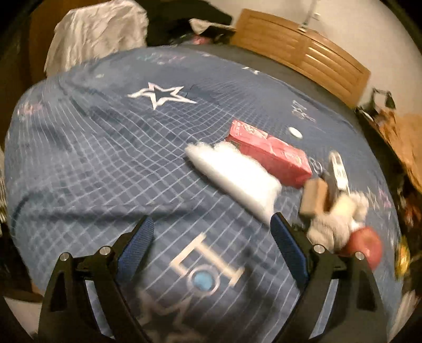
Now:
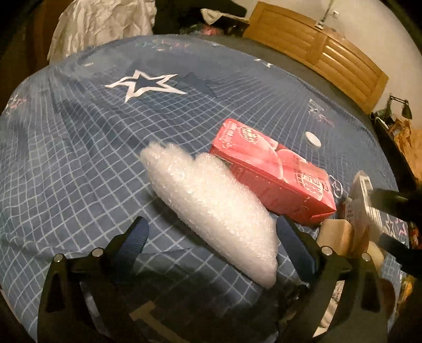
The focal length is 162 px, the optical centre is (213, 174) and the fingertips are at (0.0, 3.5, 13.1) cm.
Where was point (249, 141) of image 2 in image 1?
[249, 132]
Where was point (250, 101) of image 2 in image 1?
[244, 106]
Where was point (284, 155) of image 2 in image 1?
[272, 140]
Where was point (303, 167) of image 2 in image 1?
[286, 148]
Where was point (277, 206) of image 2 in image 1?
[271, 172]
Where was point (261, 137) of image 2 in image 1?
[256, 130]
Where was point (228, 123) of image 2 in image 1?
[235, 122]
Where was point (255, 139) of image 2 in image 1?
[252, 132]
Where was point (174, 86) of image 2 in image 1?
[185, 96]
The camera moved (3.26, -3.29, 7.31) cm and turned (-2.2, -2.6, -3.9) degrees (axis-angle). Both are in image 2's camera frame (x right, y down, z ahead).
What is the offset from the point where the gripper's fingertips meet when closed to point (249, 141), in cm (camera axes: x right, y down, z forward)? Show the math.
In image 1: (249, 132)
Lens distortion: too large to triangulate
Depth ≈ 13.7 cm
Right of the camera ≈ 3.2 cm
Down from the camera ≈ -2.9 cm
From the fingertips = (right, down, depth) − fingertips = (3.2, -2.9, 13.7) − (0.0, 3.5, 13.1) = (3.2, -6.4, 0.6) cm
Would closing now pinch that exact spot? no
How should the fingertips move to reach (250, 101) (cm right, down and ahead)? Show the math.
In image 1: (244, 106)
Lens distortion: small
Corrected for the turn = (244, 106) rotated by (2.2, 2.6, 3.9) degrees = (257, 100)
Parallax in x = 257 − 250 = 7 px, too small to triangulate
Depth ≈ 27.6 cm
Right of the camera ≈ 6.9 cm
Down from the camera ≈ -13.5 cm
From the fingertips = (right, down, depth) − fingertips = (6.9, -13.5, 27.6) − (0.0, 3.5, 13.1) = (6.9, -17.0, 14.5) cm
Would closing now pinch that exact spot? no
